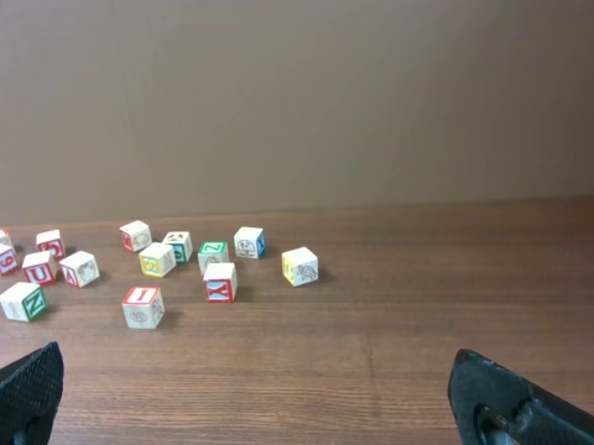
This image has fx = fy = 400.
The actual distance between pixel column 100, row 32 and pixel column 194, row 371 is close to 46.2 cm.
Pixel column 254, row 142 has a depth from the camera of 59.4 cm.
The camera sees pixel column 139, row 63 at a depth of 53.7 cm.
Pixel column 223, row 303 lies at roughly 42.5 cm from the camera.
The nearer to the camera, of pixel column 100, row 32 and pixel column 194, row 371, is pixel column 194, row 371.
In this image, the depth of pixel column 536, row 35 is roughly 54.8 cm.
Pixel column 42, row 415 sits 8.2 cm from the camera.
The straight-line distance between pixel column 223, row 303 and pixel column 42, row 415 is 34.7 cm.
